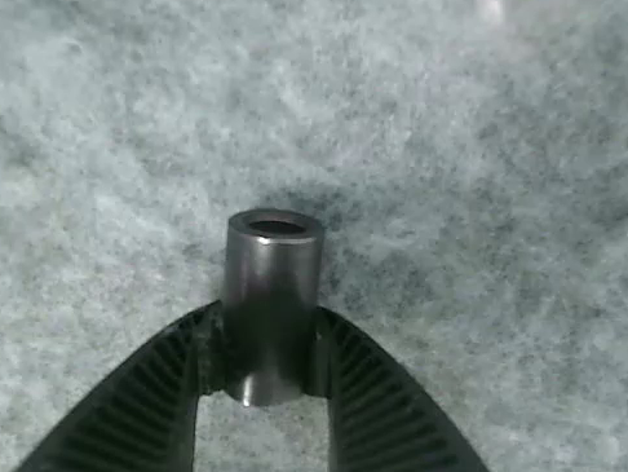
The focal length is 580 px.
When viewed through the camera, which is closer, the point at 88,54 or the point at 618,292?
the point at 88,54

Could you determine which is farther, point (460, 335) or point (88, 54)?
point (460, 335)

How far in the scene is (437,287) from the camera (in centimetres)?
12.7

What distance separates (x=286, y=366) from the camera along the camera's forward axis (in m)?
0.112

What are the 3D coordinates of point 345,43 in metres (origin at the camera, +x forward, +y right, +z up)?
(0.112, 0.006, 0.037)

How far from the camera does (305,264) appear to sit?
10.7cm

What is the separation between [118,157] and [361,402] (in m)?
0.066

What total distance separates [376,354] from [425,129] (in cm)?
4.6

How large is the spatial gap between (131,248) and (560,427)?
0.348 ft

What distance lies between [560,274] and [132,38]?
101mm

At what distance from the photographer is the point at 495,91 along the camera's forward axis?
0.383 ft

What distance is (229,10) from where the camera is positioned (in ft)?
0.359

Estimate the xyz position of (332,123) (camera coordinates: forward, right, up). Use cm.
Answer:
(11.6, 0.4, 2.3)

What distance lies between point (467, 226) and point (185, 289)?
2.41 inches

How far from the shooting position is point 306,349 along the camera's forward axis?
0.114m

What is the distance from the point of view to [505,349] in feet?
0.433

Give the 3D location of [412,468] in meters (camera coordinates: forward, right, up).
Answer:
(0.085, 0.014, -0.033)

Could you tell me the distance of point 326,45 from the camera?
0.112 m

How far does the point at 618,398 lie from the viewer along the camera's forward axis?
13.7cm

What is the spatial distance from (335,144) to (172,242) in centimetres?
3.9

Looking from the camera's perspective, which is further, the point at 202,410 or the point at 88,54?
the point at 202,410
